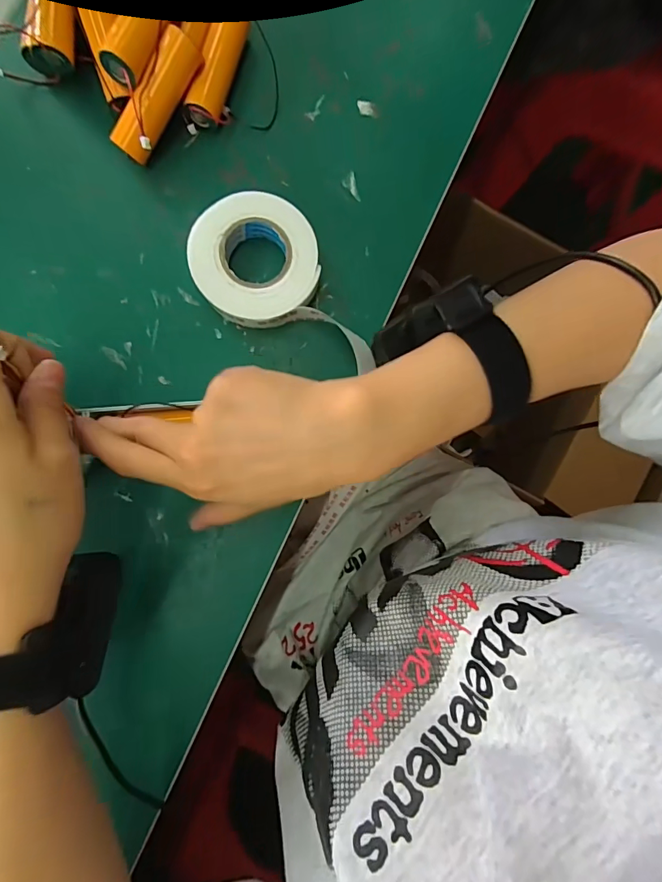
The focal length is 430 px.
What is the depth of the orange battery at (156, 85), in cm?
25.3
